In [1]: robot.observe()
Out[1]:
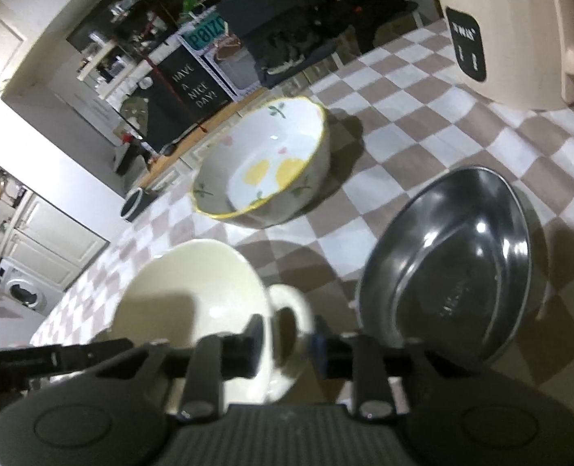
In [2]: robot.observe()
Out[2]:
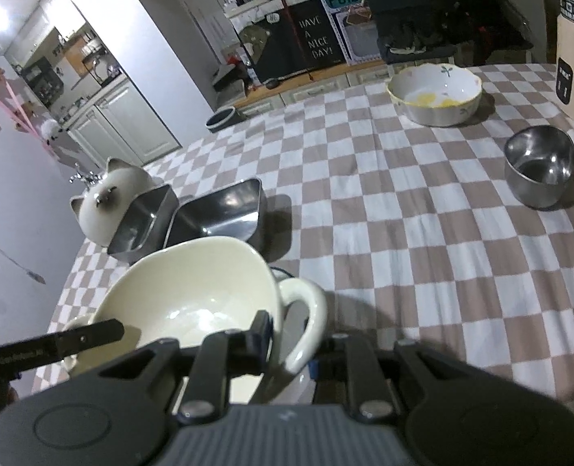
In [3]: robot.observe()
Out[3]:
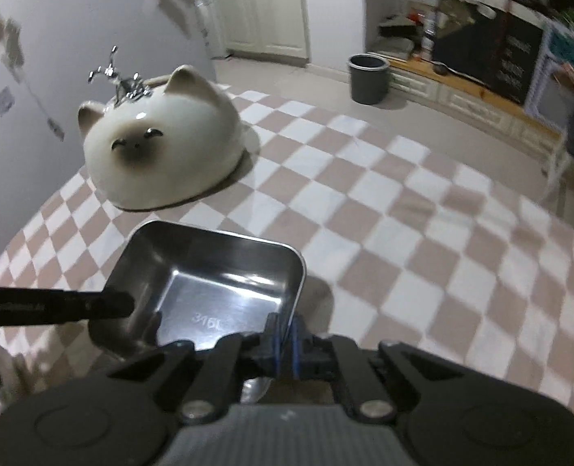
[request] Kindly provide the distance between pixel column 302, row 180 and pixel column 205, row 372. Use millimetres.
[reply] I'd say 242 millimeters.
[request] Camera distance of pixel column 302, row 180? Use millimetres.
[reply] Approximately 292 millimeters.
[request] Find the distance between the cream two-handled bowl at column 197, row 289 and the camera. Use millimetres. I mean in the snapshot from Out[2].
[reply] Estimated at 207 millimeters.
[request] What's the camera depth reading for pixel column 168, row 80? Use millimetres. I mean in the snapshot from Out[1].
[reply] 1564 millimeters or so.
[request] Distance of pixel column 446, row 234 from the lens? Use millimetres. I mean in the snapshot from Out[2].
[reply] Maybe 267 millimeters.
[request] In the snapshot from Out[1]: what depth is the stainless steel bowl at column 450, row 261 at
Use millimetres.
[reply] The camera is 163 millimeters from the stainless steel bowl at column 450, row 261.
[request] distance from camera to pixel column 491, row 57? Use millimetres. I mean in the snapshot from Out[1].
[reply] Estimated at 172 millimeters.
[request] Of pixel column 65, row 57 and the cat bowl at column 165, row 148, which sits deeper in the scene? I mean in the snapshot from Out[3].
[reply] Pixel column 65, row 57 is the farther one.
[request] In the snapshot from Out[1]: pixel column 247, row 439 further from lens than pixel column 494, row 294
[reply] no
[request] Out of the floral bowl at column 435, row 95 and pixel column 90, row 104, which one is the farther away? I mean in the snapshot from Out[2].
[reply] I think pixel column 90, row 104.
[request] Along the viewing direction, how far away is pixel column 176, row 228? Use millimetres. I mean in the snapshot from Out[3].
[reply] Approximately 199 millimeters.
